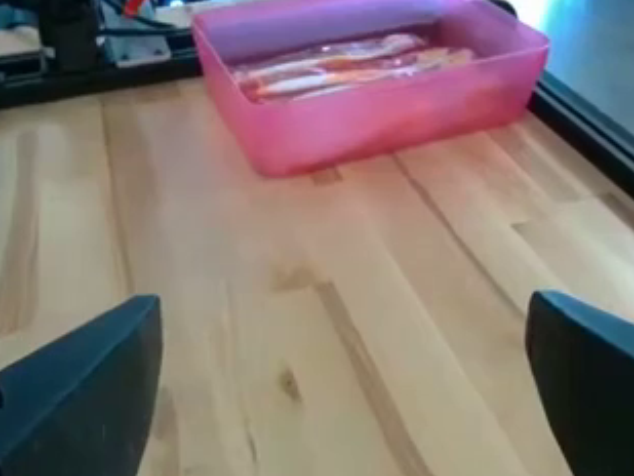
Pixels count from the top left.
Query: what depth is the spot at [505, 60] at
A) 1.860 m B) 0.966 m C) 0.502 m
Result: C
Query: what depth is the spot at [56, 261] at
A) 0.429 m B) 0.238 m
Result: A
Query: what depth is the spot at [29, 407] at
A) 0.033 m B) 0.067 m
Result: B
